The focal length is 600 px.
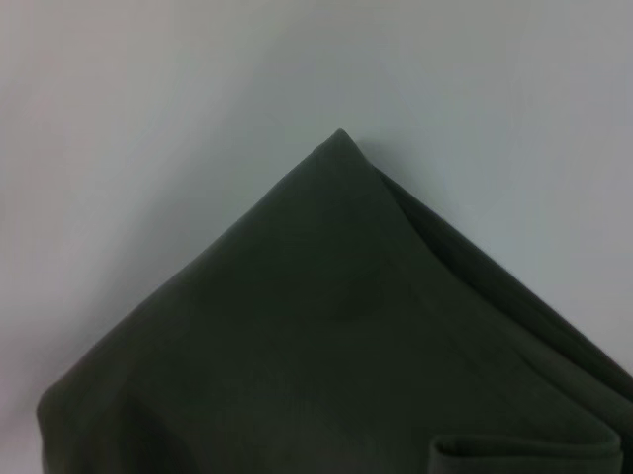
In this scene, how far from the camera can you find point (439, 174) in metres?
0.313

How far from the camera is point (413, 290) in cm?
29.9

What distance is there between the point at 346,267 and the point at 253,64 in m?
0.138

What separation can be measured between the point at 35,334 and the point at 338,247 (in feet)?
0.588

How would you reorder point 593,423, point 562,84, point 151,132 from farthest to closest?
point 151,132 → point 562,84 → point 593,423

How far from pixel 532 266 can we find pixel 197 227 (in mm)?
178

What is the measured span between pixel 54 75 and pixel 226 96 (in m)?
0.120

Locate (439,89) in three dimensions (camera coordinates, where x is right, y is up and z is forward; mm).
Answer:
(63, 81, 326)

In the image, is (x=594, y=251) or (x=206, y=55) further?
(x=206, y=55)

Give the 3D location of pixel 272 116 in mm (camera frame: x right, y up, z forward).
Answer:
(-29, 71, 344)

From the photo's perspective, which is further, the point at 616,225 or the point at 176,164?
the point at 176,164

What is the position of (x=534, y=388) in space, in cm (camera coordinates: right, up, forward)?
(9.7, -6.8, 27.6)

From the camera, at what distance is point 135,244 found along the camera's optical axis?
0.340 meters

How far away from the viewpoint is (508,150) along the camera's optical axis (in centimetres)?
30.8

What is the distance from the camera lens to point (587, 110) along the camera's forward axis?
0.305 metres

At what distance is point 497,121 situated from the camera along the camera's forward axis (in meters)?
0.314

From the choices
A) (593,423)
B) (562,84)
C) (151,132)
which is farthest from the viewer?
(151,132)

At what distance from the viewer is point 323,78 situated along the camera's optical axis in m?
0.343

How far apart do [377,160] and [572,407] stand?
0.502ft

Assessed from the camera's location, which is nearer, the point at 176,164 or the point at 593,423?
the point at 593,423

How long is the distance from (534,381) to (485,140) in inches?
4.83

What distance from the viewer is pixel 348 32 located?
34.7 cm

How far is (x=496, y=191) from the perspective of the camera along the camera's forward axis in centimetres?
30.5
